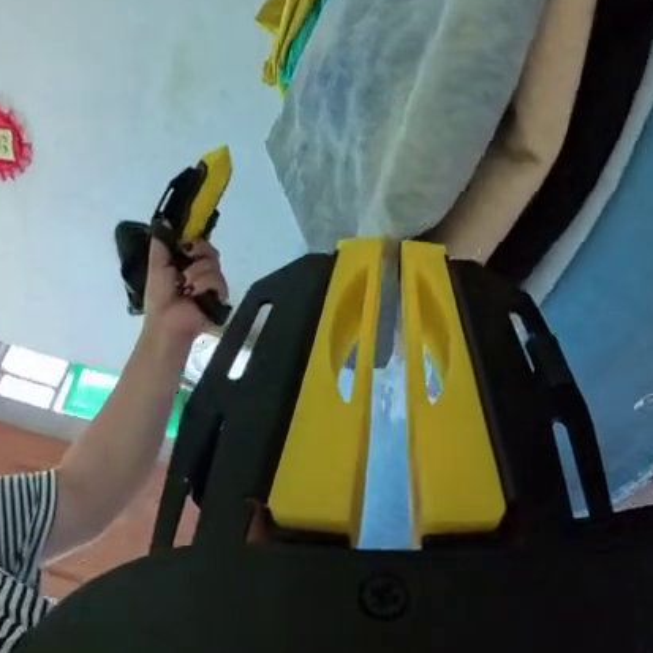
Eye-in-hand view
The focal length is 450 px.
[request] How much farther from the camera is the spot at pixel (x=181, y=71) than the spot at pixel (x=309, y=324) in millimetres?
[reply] 867 mm
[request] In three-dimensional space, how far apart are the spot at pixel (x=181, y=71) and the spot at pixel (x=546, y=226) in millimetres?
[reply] 1068 mm
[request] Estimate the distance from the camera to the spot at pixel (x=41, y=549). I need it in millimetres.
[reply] 377 mm
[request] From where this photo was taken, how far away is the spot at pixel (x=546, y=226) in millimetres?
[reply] 196 mm
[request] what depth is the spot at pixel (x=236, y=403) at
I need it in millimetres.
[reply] 80 mm
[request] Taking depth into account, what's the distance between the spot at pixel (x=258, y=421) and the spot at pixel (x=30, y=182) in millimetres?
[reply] 1453 mm
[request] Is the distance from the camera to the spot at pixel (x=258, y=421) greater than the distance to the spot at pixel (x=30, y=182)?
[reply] no
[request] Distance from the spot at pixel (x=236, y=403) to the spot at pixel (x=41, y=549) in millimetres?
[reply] 458 mm
